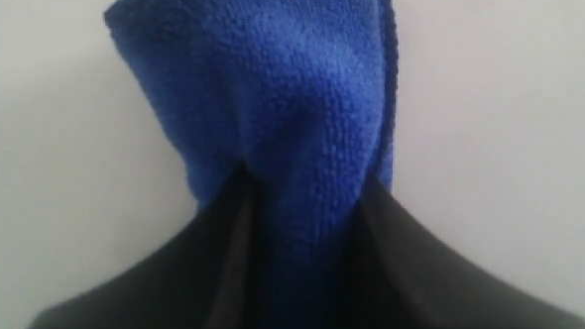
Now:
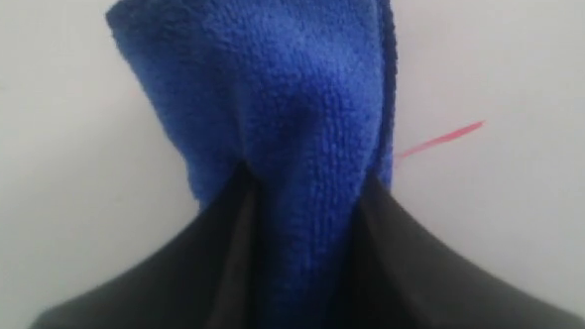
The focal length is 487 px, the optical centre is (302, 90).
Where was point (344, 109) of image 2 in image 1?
moved
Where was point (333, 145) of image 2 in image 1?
moved
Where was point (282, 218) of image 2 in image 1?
moved
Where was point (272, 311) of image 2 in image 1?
moved
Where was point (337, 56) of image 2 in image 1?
moved
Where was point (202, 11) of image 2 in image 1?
moved
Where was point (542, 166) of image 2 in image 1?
out of view
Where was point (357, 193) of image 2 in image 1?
on the gripper
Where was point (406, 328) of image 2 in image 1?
on the gripper
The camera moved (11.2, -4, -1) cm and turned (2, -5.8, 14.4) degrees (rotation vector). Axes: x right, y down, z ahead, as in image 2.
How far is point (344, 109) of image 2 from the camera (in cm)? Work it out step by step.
Same point in image 1: it moved, so can't triangulate
Depth by eye: about 10.0 cm
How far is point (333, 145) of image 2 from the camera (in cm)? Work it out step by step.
Same point in image 1: it moved, so can't triangulate
Depth by eye: about 9.9 cm
